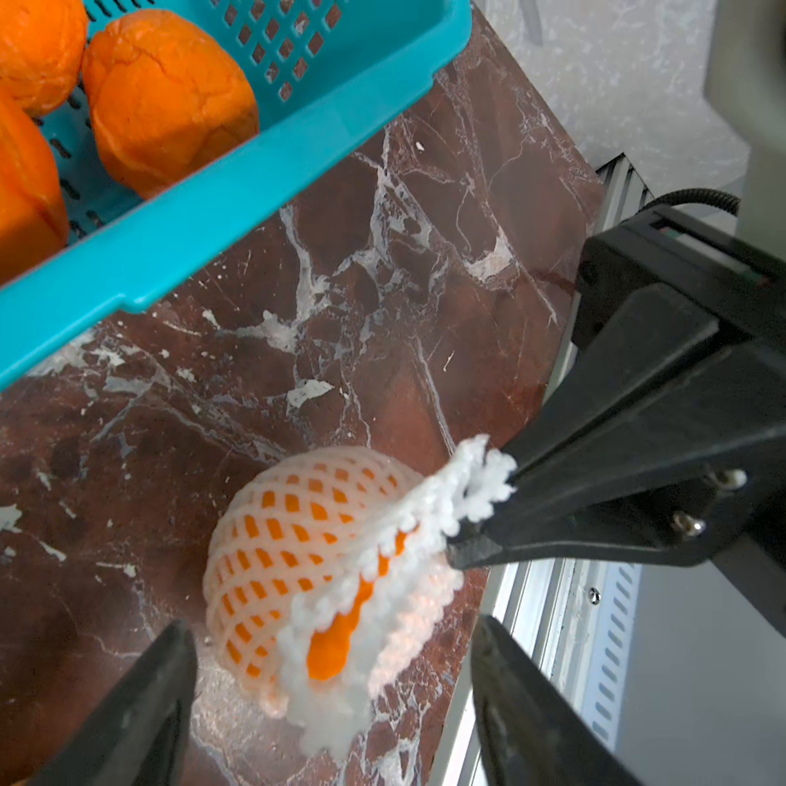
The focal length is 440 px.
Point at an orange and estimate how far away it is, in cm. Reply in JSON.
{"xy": [175, 112], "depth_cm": 15.3}
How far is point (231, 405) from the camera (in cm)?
20.4
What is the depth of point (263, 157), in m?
0.113
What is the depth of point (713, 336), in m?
0.102
